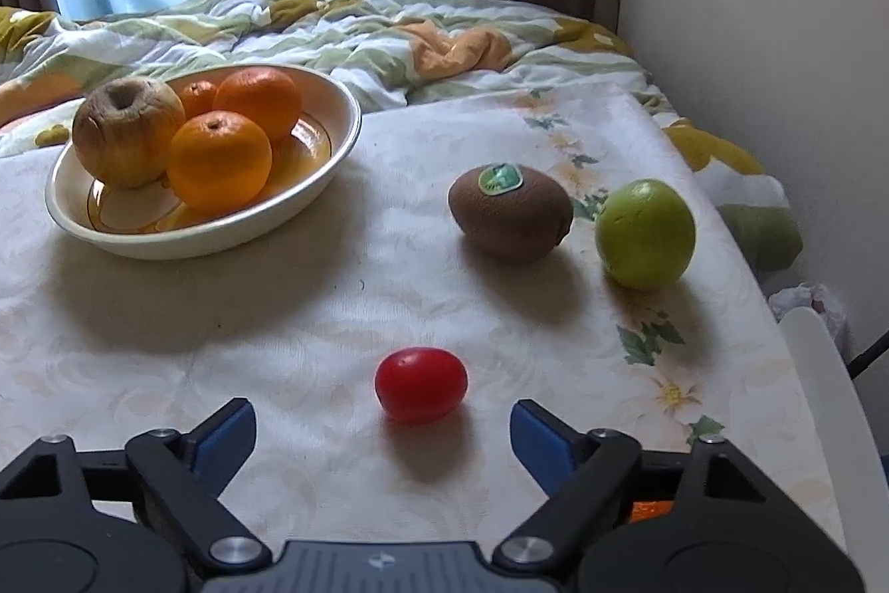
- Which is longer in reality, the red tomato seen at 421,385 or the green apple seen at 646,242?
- The green apple.
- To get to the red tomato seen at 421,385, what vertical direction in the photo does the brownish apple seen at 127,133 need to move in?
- Down.
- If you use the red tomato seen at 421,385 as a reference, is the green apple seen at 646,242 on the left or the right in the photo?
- Right.
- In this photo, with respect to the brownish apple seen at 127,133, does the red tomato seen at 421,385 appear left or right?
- Right.
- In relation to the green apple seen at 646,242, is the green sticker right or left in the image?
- Left.
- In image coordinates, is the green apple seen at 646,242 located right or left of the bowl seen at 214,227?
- Right.
